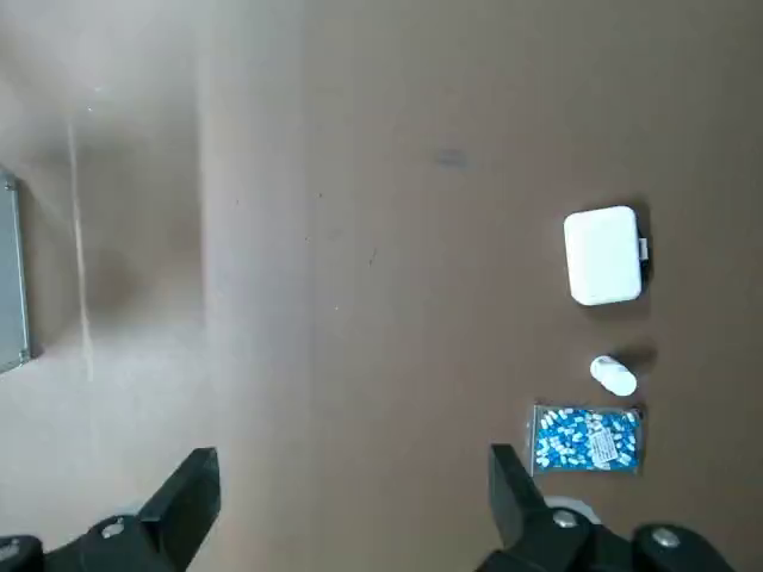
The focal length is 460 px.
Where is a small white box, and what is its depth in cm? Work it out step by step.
Location: (602, 243)
Opposite edges: (599, 209), (611, 302)
Size in the image = sqrt((611 - 599)^2 + (302 - 209)^2) = 94 px
True size ≈ 10.5 cm
Distance = focal length * true size / size in the image = 460 * 10.5 / 94 = 51.4 cm
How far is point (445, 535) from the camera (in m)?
0.614
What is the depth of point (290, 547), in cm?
62.7
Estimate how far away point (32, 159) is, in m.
0.569
